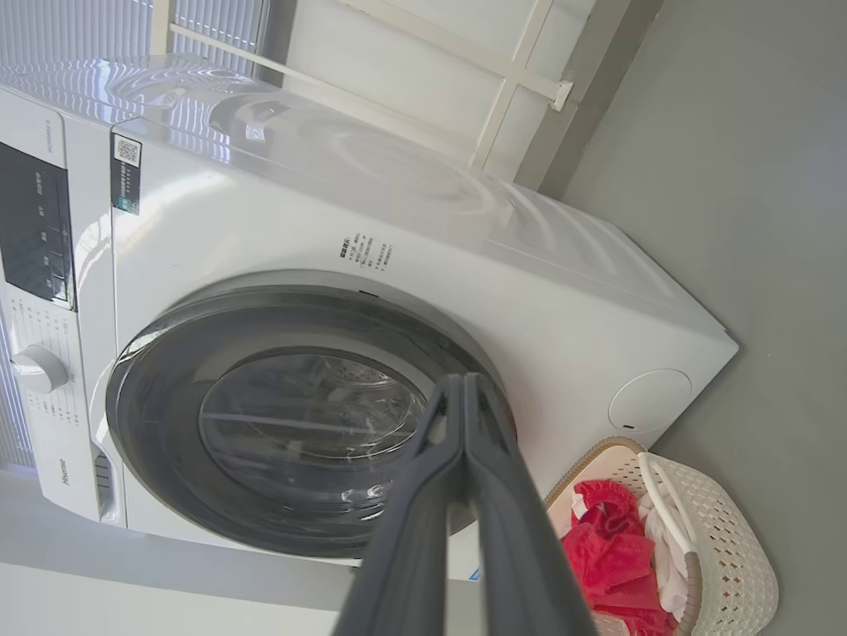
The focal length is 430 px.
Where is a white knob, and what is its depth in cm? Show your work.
Position in the image: (40, 369)
Endpoints: (27, 348), (51, 390)
Apparent size = sqrt((51 - 27)^2 + (390 - 348)^2) = 48 px
Real size: about 4.9 cm
Distance = focal length * real size / apparent size = 430 * 4.9 / 48 = 43.9 cm
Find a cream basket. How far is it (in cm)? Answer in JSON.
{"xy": [734, 588], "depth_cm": 33.1}
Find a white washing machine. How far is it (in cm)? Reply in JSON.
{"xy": [263, 266], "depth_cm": 39.5}
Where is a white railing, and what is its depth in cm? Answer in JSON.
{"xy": [506, 67], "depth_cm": 98.8}
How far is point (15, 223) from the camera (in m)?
0.362
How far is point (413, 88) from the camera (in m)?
1.025
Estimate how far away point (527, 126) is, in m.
1.076
